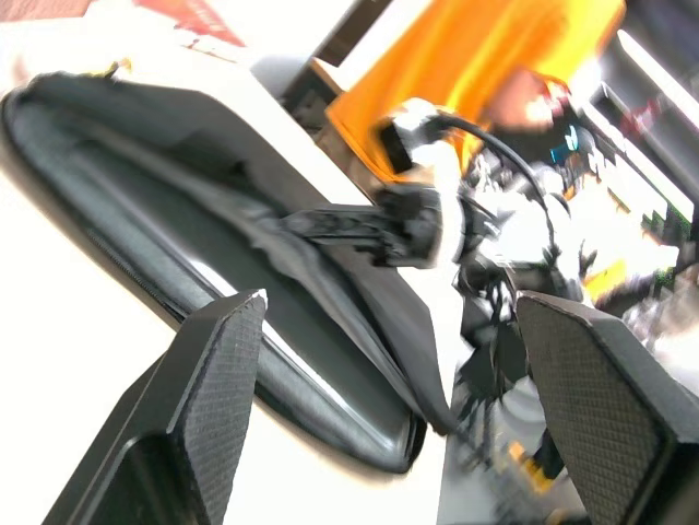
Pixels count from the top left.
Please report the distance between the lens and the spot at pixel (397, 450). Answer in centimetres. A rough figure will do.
The depth is 30 cm.

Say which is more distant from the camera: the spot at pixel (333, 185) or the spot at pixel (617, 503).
Farther: the spot at pixel (333, 185)

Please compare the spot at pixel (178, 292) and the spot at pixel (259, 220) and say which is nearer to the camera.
The nearer one is the spot at pixel (178, 292).

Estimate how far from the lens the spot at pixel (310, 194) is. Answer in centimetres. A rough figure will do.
Roughly 48 cm from the viewpoint.

